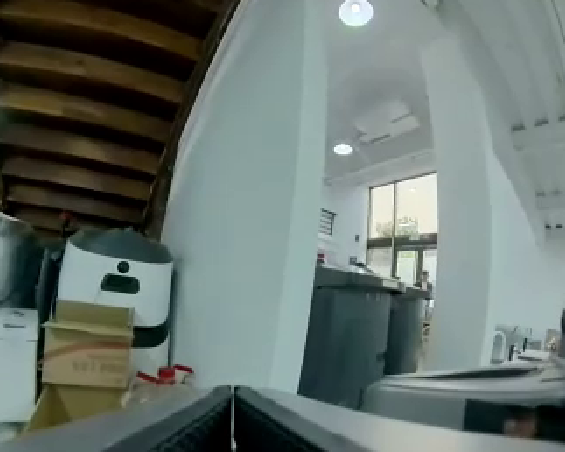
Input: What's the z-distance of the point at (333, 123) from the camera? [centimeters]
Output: ~637.3 centimeters
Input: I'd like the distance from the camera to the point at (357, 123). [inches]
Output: ~249.8 inches
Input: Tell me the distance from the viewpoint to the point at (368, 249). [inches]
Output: ~290.4 inches
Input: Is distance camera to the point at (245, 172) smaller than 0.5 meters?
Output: no
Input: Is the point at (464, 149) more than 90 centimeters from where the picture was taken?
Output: yes
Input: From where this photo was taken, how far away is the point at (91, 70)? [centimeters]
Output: ~114.2 centimeters
